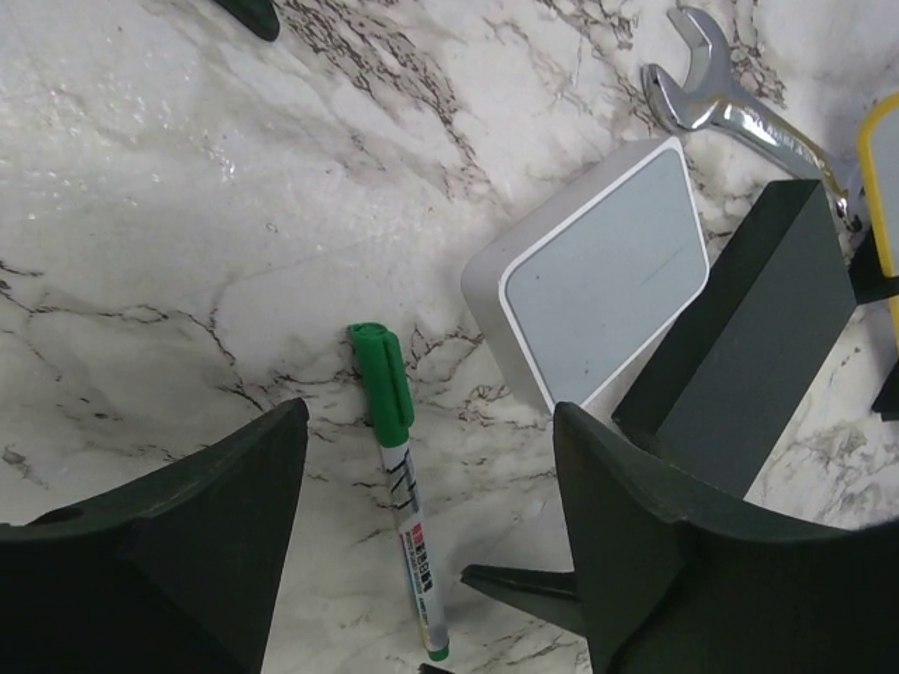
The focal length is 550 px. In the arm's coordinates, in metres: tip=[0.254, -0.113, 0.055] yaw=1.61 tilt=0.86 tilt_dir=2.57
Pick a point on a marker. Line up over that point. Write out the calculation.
Marker: at (375, 344)
Where the gripper would land: (371, 383)
Offset right in the picture ≈ 0.001 m
Offset up in the picture ≈ 0.013 m
Picture right, in the arm's axes = (cos(yaw), sin(yaw)) = (cos(1.61), sin(1.61)) = (-0.039, 0.999)
Picture up, in the arm's axes = (-sin(yaw), cos(yaw)) = (-0.999, -0.039)
Move = offset right × picture right + offset up × picture up = 0.001 × (-0.039, 0.999) + 0.013 × (-0.999, -0.039) = (-0.013, 0.000) m
Goal = tip + move = (0.254, -0.113) + (-0.013, 0.000) = (0.241, -0.113) m
Length of the move = √((-0.013)² + 0.000²) = 0.013 m
Lined up already (within 0.02 m)? 0.013 < 0.02, so yes
